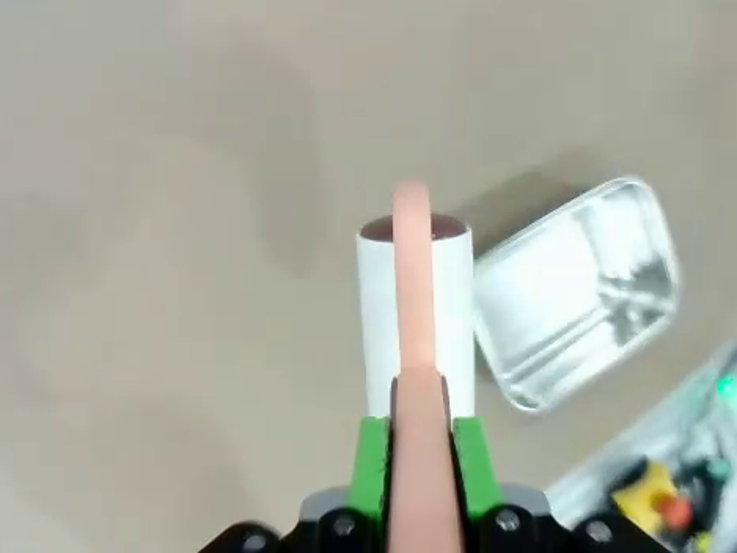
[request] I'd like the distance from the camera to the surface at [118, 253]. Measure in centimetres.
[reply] 35.7 centimetres
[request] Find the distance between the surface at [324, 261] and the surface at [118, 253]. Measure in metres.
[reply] 0.142 metres
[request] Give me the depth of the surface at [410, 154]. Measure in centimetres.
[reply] 41.0 centimetres
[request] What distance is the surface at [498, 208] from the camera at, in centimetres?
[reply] 43.5 centimetres
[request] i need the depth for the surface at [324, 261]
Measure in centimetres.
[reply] 39.9 centimetres
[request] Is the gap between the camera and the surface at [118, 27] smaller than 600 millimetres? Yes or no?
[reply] Yes
